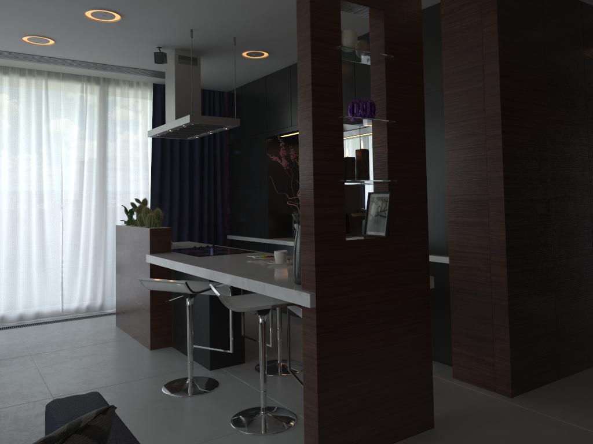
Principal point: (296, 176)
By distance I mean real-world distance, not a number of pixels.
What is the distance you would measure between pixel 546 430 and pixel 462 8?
246 centimetres

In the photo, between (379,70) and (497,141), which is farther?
(497,141)

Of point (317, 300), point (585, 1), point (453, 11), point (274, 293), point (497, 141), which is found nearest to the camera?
point (317, 300)

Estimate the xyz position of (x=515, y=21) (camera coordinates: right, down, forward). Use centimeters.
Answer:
(135, -96, 317)

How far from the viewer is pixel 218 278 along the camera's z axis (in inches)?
117

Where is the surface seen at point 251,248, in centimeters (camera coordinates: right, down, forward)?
(-51, 82, 583)

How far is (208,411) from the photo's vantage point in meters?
2.85

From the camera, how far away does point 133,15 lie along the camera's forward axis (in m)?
3.78

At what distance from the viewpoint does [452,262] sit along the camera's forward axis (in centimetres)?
332

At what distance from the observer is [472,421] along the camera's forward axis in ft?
8.71

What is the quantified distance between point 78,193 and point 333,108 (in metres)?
4.00

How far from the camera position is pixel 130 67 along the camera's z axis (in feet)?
17.0

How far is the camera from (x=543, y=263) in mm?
3206

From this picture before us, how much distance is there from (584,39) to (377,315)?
8.62 ft

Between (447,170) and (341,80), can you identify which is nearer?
(341,80)

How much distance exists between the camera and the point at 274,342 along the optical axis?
13.8 ft

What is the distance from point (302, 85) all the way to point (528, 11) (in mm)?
1834

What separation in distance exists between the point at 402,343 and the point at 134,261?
272 cm

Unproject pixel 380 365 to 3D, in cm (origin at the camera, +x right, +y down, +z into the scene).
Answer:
(40, 89, 241)

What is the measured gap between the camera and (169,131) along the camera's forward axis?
453cm

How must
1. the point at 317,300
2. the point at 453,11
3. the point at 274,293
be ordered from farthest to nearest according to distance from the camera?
the point at 453,11 → the point at 274,293 → the point at 317,300

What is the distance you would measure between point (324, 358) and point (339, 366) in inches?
3.8

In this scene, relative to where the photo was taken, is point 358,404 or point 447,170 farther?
point 447,170
